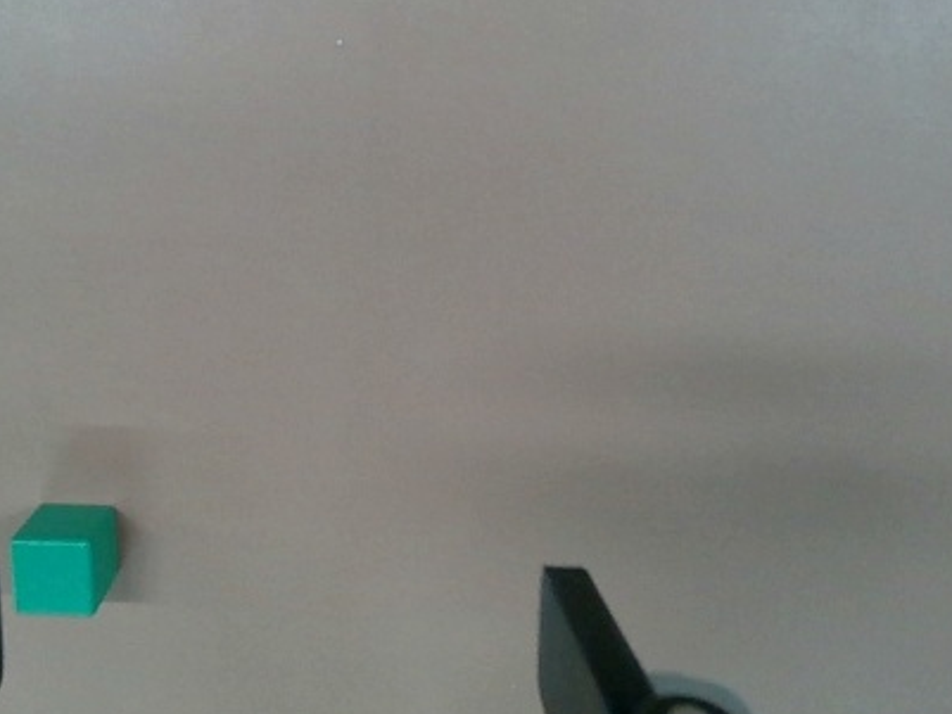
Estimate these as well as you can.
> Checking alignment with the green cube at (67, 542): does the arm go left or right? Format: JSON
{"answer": "left"}
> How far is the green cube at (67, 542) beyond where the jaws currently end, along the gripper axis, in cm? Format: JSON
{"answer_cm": 36.3}
